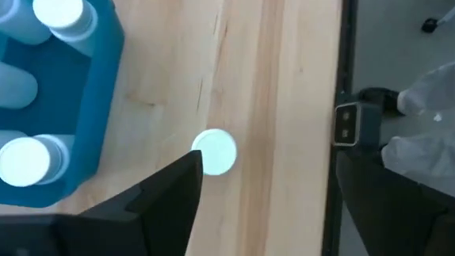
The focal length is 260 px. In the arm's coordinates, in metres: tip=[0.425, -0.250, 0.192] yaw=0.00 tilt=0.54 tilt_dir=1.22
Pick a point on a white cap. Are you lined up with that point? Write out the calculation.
White cap: pixel (215, 142)
Where the gripper would land: (235, 160)
Gap right in the image ~ -0.016 m
Gap up in the image ~ 0.014 m
Image right, in the arm's axes = (cos(yaw), sin(yaw)) = (cos(0.00), sin(0.00)) = (1.000, 0.000)
Image up, in the arm's axes = (-sin(yaw), cos(yaw)) = (0.000, 1.000)
Move = gap right * image right + gap up * image up = -0.016 * (1.000, 0.000) + 0.014 * (0.000, 1.000) = (-0.016, 0.014) m
Goal = tip + move = (0.425, -0.250) + (-0.016, 0.014) = (0.409, -0.236) m
Length of the move = sqrt((-0.016)**2 + 0.014**2) = 0.021 m
Lined up (within 0.02 m)? 0.021 >= 0.02, so no
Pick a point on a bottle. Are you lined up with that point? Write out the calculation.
Bottle: pixel (16, 22)
Where the gripper would land: (235, 160)
Gap right in the image ~ -0.185 m
Gap up in the image ~ 0.114 m
Image right, in the arm's axes = (cos(yaw), sin(yaw)) = (cos(0.00), sin(0.00)) = (1.000, 0.000)
Image up, in the arm's axes = (-sin(yaw), cos(yaw)) = (0.000, 1.000)
Move = gap right * image right + gap up * image up = -0.185 * (1.000, 0.000) + 0.114 * (0.000, 1.000) = (-0.185, 0.114) m
Goal = tip + move = (0.425, -0.250) + (-0.185, 0.114) = (0.240, -0.136) m
Length of the move = sqrt((-0.185)**2 + 0.114**2) = 0.217 m
Lined up (within 0.02 m)? 0.217 >= 0.02, so no
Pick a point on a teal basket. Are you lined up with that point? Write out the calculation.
Teal basket: pixel (68, 110)
Where the gripper would land: (235, 160)
Gap right in the image ~ -0.158 m
Gap up in the image ~ 0.048 m
Image right, in the arm's axes = (cos(yaw), sin(yaw)) = (cos(0.00), sin(0.00)) = (1.000, 0.000)
Image up, in the arm's axes = (-sin(yaw), cos(yaw)) = (0.000, 1.000)
Move = gap right * image right + gap up * image up = -0.158 * (1.000, 0.000) + 0.048 * (0.000, 1.000) = (-0.158, 0.048) m
Goal = tip + move = (0.425, -0.250) + (-0.158, 0.048) = (0.267, -0.202) m
Length of the move = sqrt((-0.158)**2 + 0.048**2) = 0.165 m
Lined up (within 0.02 m)? 0.165 >= 0.02, so no
